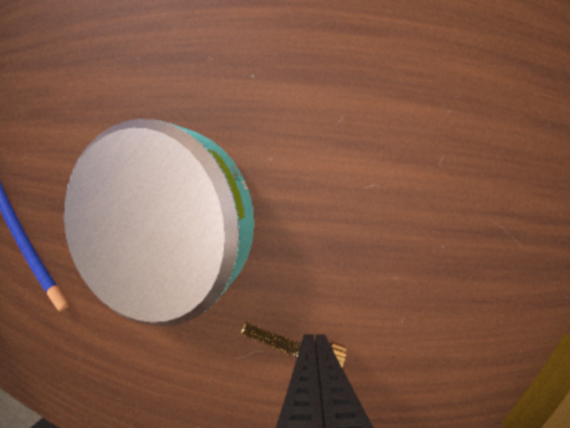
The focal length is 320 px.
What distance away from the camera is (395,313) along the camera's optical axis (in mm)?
141

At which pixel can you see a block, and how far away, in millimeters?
[561, 396], 109 millimeters

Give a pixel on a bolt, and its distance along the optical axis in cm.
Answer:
(286, 343), 13.6 cm

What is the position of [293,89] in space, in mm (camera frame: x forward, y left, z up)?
(134, -3, 55)

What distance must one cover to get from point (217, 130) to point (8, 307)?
21.9cm

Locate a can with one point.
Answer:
[158,220]

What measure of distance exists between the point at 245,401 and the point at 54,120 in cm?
19.7

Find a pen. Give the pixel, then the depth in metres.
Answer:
(20, 232), 0.156 metres

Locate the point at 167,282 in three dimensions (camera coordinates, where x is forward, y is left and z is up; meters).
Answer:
(0.113, 0.044, -0.027)

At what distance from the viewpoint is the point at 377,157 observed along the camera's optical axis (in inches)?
5.24

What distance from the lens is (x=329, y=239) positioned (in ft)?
0.459

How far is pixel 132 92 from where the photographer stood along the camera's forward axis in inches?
5.61

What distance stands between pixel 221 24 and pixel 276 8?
0.028 m

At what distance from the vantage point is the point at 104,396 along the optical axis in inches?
6.71

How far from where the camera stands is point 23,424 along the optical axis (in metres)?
1.106

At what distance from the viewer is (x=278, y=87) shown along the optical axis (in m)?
0.134

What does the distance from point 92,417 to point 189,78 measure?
0.245 meters

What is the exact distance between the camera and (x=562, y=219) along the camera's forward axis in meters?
0.124
